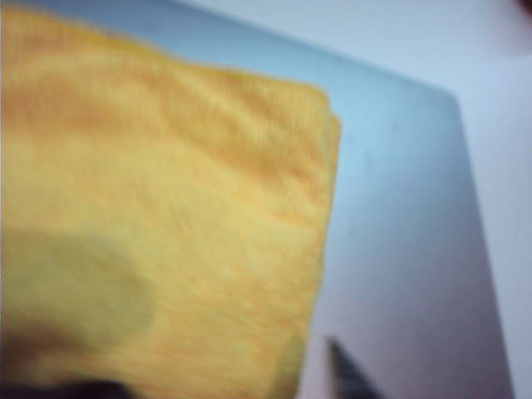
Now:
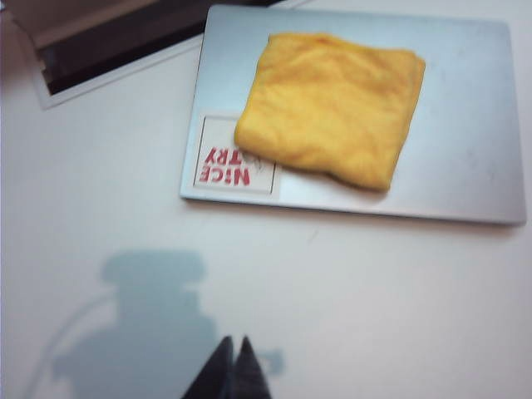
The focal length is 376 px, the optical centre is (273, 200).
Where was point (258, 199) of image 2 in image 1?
out of view
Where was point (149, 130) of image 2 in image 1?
out of view
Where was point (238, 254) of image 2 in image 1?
out of view
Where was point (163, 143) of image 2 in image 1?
out of view
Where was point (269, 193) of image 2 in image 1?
out of view
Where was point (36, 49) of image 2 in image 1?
out of view
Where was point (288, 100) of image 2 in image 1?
out of view
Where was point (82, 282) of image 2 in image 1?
out of view
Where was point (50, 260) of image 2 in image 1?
out of view
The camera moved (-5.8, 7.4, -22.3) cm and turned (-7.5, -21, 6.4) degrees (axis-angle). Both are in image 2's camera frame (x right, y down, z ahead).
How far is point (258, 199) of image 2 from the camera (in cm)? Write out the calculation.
In image 1: out of view, so can't triangulate
Estimated depth: about 36.0 cm
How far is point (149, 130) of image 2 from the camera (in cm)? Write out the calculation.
In image 1: out of view, so can't triangulate
Estimated depth: about 40.6 cm
